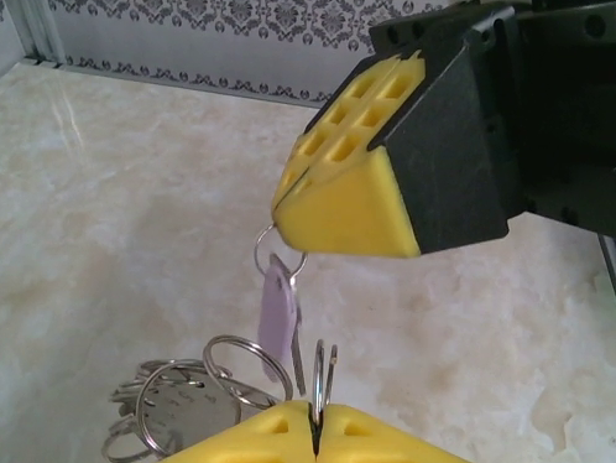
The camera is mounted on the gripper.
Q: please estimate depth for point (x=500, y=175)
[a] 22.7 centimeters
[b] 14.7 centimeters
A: [b]
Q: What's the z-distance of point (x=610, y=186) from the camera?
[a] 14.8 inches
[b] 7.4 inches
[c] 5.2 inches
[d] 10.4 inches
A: [c]
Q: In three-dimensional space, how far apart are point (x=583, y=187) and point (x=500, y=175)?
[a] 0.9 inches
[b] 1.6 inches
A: [a]
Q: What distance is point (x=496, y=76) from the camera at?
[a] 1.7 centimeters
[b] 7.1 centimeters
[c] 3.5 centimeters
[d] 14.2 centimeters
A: [d]
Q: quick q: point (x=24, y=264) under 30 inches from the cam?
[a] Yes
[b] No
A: [a]
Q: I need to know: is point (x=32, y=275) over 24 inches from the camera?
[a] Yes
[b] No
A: [b]
